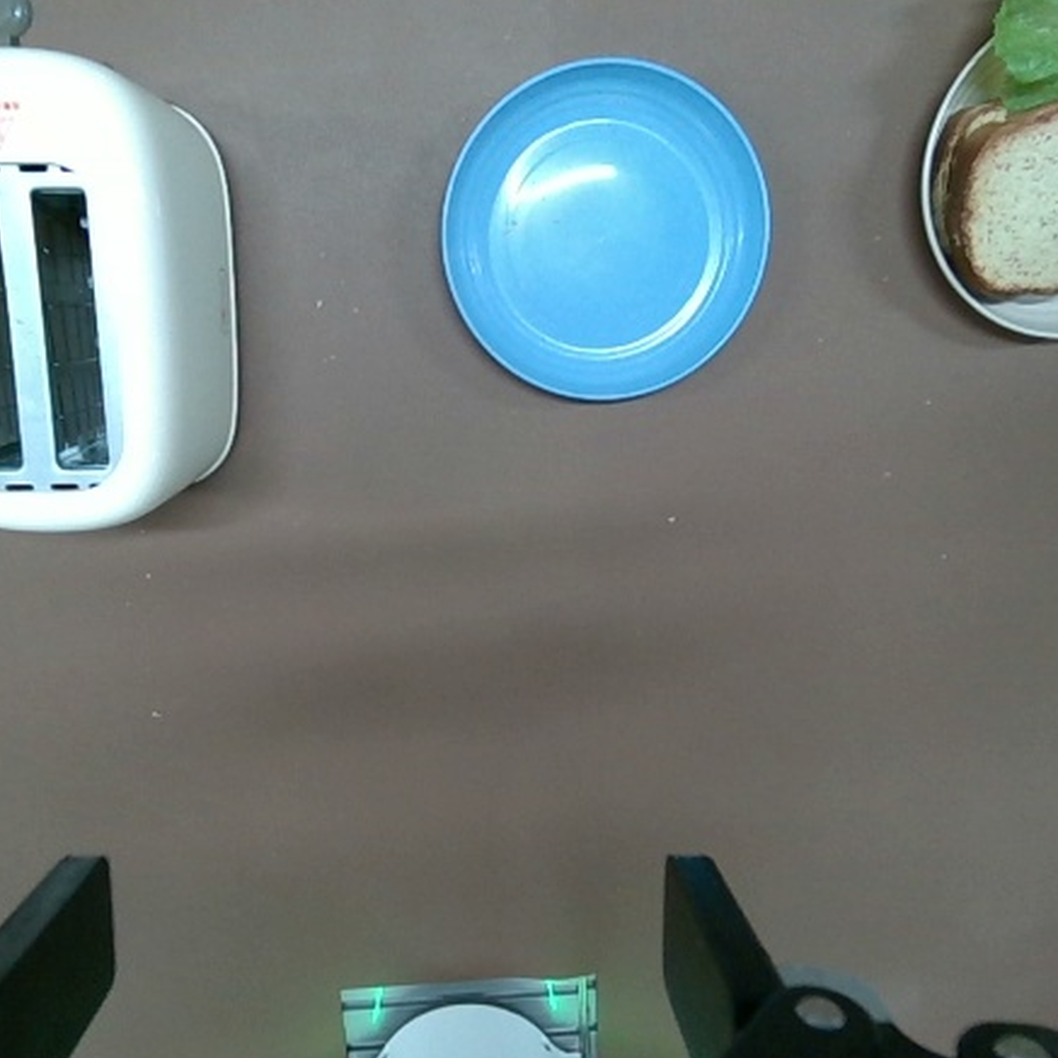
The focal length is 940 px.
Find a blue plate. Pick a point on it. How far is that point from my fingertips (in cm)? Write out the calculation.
Where the fingertips would meet: pixel (392, 875), depth ≈ 16.4 cm
Blue plate: pixel (606, 214), depth ≈ 57.7 cm
Forward = object depth - fingertip depth = 57.7 - 16.4 = 41.3 cm
Right of the fingertips ≈ 10.6 cm
Down from the fingertips ≈ -25.1 cm
Total distance = √(forward² + right² + down²) = √(41.3² + 10.6² + (-25.1)²) = 49.5 cm
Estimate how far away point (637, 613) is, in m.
0.65
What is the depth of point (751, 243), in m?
0.57
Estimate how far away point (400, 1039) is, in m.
0.70
